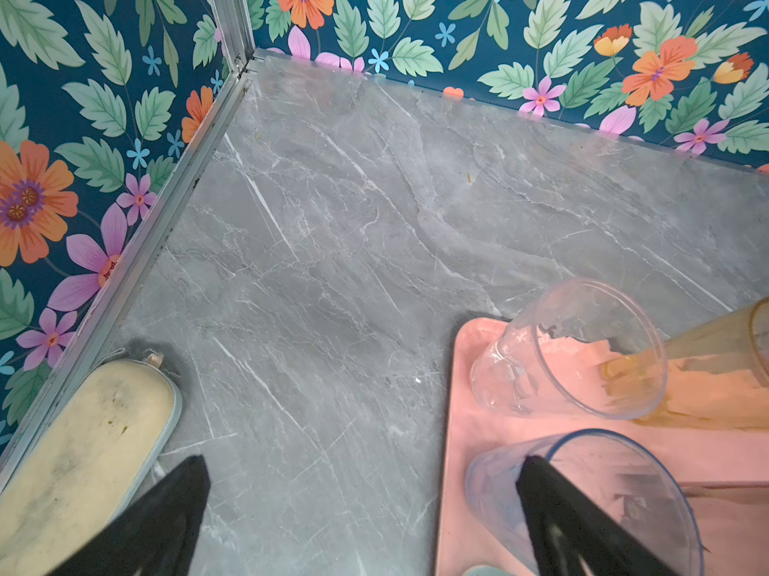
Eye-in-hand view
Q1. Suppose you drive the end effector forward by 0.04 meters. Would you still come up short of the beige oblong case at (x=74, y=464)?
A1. Yes.

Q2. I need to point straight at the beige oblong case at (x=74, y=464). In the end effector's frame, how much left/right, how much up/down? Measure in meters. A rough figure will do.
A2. Left by 0.21 meters, down by 0.12 meters.

